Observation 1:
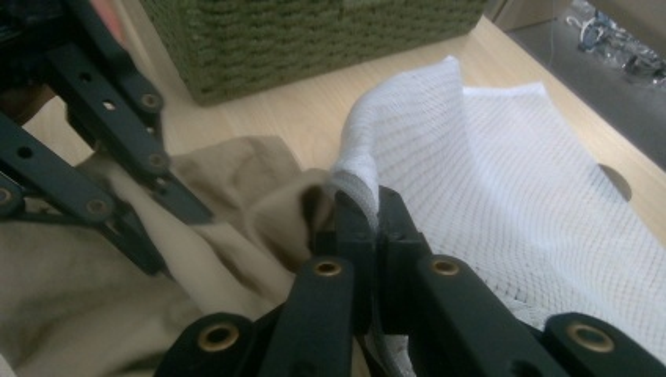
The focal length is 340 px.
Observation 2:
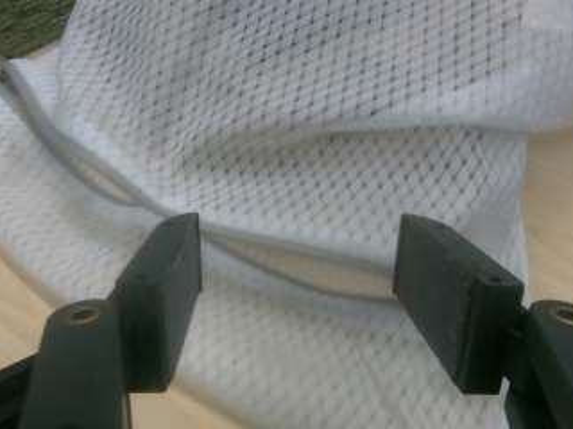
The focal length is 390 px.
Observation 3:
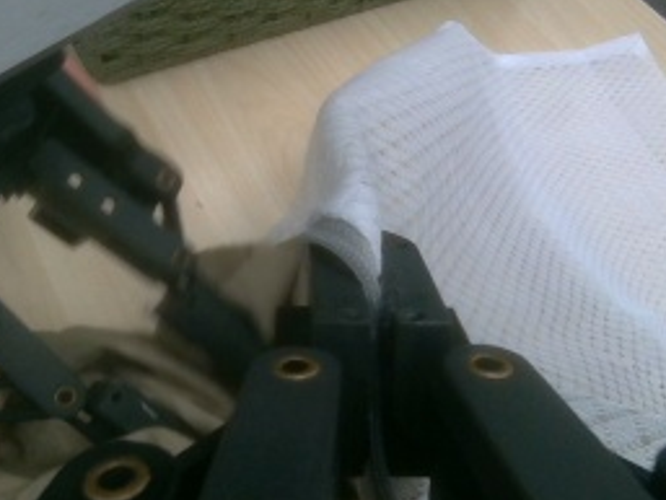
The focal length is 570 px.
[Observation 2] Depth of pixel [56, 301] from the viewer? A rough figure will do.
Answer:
Depth: 18 centimetres.
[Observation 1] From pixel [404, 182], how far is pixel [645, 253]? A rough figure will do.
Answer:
I get 25 centimetres.
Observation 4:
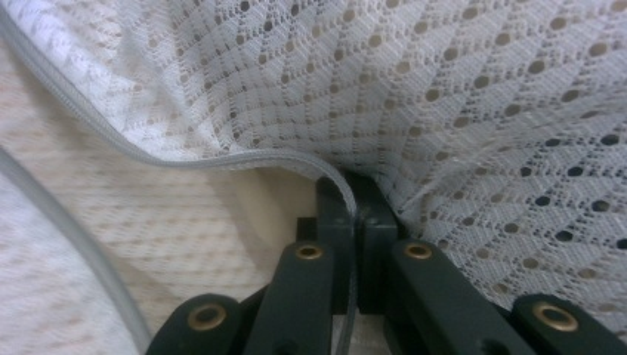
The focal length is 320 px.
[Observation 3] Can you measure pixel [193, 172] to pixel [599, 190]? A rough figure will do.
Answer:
Estimated: 23 centimetres.
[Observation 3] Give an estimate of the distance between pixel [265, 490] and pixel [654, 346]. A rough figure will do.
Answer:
About 28 centimetres, straight-line.
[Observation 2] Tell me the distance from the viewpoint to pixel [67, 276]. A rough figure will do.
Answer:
The depth is 18 centimetres.
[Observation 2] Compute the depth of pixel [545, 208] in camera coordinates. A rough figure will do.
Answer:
Approximately 22 centimetres.
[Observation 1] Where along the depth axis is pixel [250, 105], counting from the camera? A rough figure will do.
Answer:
It's about 33 centimetres away.
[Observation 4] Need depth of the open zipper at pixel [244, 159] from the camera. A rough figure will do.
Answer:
I'd say 11 centimetres.
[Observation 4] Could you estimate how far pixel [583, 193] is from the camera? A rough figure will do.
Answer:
Close to 6 centimetres.
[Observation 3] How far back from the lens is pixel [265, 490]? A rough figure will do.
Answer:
About 5 centimetres from the camera.
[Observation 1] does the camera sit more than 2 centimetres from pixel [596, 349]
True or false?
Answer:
True.
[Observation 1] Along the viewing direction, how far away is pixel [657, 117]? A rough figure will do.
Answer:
It's 122 centimetres away.
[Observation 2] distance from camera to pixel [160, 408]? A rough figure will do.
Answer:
Around 16 centimetres.
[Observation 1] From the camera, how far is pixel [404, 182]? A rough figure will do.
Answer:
Maybe 20 centimetres.
